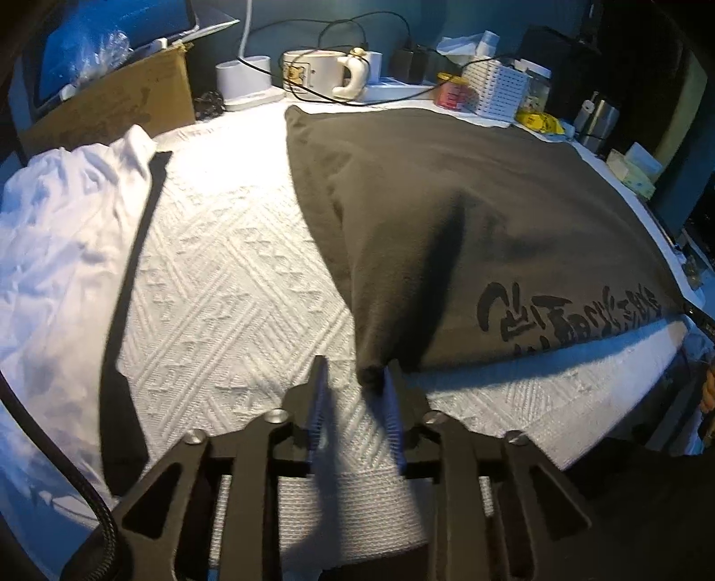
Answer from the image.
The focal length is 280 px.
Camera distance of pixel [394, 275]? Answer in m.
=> 0.130 m
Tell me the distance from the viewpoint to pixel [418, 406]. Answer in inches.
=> 3.4 in
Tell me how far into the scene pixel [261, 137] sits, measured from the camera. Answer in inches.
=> 10.0 in
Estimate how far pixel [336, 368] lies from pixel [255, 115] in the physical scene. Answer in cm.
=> 34.8 cm
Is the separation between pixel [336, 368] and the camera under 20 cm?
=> yes
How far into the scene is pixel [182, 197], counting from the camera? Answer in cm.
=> 19.2 cm
